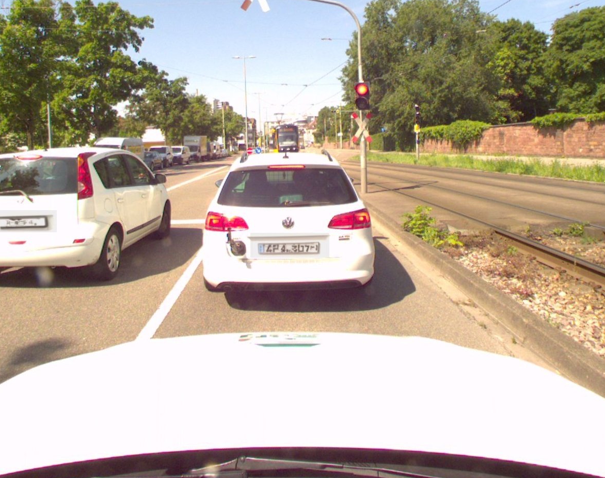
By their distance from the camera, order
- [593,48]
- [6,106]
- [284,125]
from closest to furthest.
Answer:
1. [6,106]
2. [284,125]
3. [593,48]

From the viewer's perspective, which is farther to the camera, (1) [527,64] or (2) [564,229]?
(1) [527,64]

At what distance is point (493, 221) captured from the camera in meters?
8.51

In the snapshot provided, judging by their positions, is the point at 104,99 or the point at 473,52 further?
the point at 473,52

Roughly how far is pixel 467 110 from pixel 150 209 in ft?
168

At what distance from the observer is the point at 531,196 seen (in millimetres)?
11648

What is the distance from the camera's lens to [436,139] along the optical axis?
4621 cm

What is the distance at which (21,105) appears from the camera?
22317 mm

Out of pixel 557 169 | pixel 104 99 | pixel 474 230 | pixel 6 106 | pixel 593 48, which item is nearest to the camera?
pixel 474 230

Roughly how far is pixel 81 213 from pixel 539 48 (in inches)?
3310

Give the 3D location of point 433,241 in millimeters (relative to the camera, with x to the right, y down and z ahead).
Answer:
(1812, -1, 7244)

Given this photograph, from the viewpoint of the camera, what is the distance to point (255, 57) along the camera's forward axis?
1829 inches

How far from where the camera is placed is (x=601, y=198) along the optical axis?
11.0 m

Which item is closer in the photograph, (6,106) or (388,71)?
(6,106)

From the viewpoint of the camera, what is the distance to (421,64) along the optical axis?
5175cm

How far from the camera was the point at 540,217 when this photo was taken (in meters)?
8.70

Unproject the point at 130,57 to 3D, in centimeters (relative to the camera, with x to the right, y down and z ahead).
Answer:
(-1140, -1171, 3083)

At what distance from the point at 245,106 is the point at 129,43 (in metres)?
15.8

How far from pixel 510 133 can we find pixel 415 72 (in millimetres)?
23178

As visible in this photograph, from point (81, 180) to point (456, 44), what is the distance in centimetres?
5496

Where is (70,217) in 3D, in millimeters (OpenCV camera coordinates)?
(-2541, -242, 5366)

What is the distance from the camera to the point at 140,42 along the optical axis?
107ft

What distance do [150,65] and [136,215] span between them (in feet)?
109
